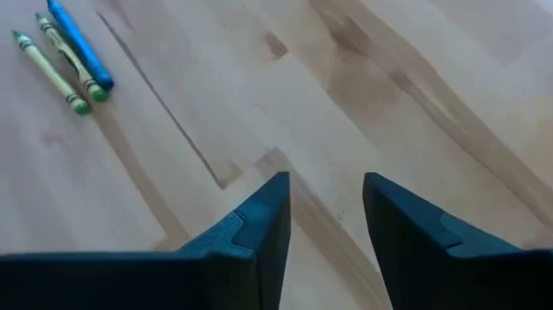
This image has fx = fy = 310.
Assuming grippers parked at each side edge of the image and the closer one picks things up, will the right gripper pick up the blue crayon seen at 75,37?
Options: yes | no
no
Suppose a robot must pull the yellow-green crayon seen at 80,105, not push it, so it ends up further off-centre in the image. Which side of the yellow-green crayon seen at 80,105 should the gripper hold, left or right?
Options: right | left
left
